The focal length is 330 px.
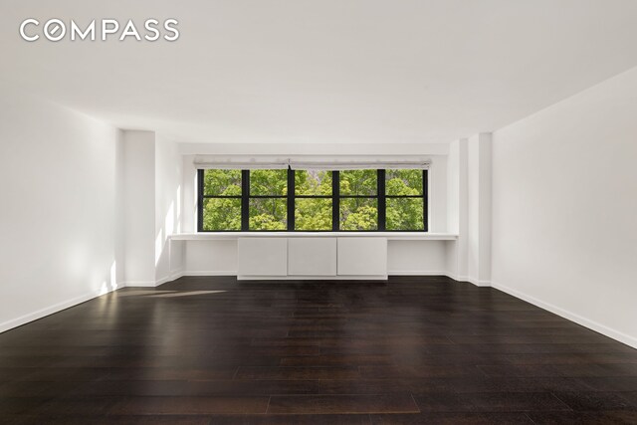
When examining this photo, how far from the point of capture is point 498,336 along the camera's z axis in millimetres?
3035

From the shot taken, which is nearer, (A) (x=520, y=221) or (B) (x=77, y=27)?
(B) (x=77, y=27)

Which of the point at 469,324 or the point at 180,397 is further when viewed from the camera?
the point at 469,324

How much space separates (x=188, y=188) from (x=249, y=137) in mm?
1663

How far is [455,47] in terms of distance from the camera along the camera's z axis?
8.23 feet

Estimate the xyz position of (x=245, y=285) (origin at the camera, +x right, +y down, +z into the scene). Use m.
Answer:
(-1.16, 1.15, 5.29)

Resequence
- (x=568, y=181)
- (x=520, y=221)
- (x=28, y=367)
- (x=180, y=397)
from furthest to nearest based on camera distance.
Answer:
(x=520, y=221), (x=568, y=181), (x=28, y=367), (x=180, y=397)

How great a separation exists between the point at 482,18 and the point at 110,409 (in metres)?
3.27

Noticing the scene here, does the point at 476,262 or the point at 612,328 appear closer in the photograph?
the point at 612,328

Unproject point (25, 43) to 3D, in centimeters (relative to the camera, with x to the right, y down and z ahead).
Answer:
(-215, -124, 245)

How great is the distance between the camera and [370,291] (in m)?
4.90

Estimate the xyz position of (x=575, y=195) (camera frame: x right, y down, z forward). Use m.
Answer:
(2.69, -0.18, 3.50)

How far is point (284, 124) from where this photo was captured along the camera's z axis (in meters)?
4.62

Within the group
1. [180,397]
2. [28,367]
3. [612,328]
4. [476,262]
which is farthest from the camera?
[476,262]

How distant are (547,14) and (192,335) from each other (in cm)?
365

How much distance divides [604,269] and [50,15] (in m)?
4.86

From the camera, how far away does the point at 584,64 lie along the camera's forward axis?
2793 millimetres

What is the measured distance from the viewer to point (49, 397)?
205 cm

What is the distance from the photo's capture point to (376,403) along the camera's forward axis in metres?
1.97

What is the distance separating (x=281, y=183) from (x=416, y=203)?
2.59m

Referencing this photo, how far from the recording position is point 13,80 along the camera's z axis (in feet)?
10.3

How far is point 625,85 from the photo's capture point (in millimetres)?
2957

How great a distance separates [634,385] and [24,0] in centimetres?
448
